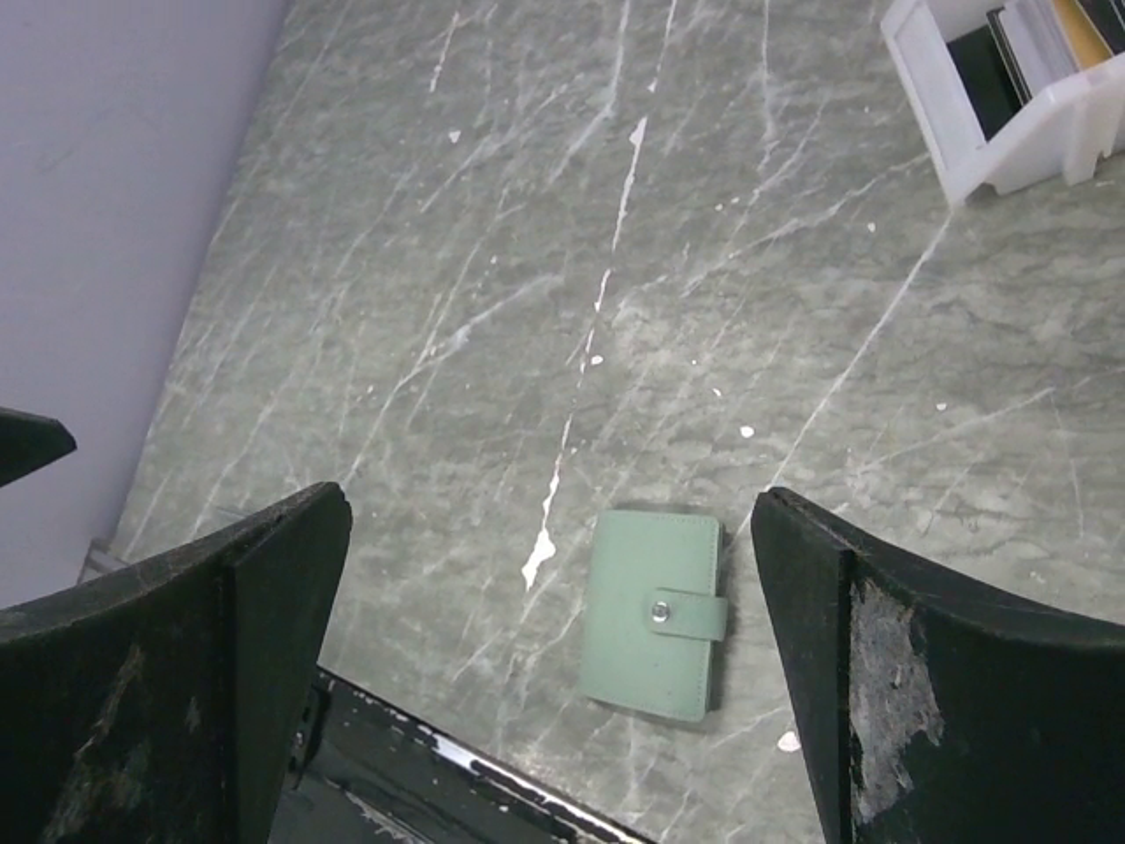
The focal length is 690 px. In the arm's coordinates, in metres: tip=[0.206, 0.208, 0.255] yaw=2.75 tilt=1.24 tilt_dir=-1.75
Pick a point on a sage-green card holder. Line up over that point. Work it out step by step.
Sage-green card holder: at (654, 619)
Where the gripper would land: (824, 571)
Offset right in the picture: about -0.084 m
Offset up in the picture: about -0.023 m
Picture right, in the arm's axes = (cos(yaw), sin(yaw)) = (cos(2.75), sin(2.75)) = (-0.924, 0.382)
Picture up, in the arm's axes = (-sin(yaw), cos(yaw)) = (-0.382, -0.924)
Move = offset right * picture right + offset up * picture up = -0.084 * (-0.924, 0.382) + (-0.023) * (-0.382, -0.924) = (0.086, -0.011) m
Goal = tip + move = (0.206, 0.208) + (0.086, -0.011) = (0.292, 0.197) m
Length of the move = sqrt(0.086^2 + (-0.011)^2) = 0.087 m
Lined up before the move (within 0.02 m)? 0.087 >= 0.02, so no
